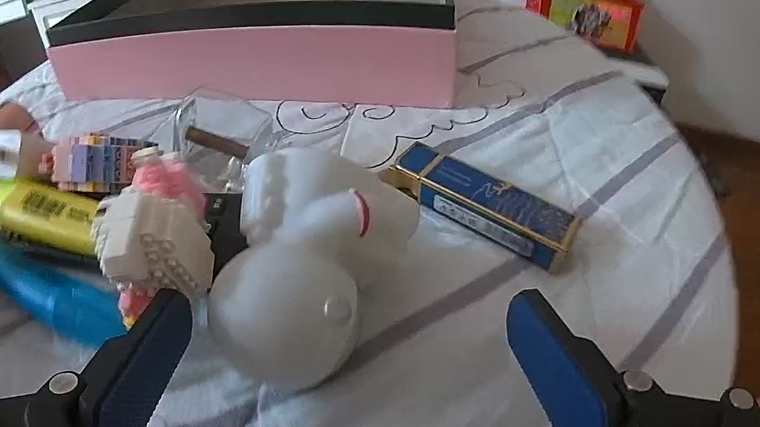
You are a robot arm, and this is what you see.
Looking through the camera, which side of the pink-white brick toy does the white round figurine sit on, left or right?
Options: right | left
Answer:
right
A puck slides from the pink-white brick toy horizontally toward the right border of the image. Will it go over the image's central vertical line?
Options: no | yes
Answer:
yes
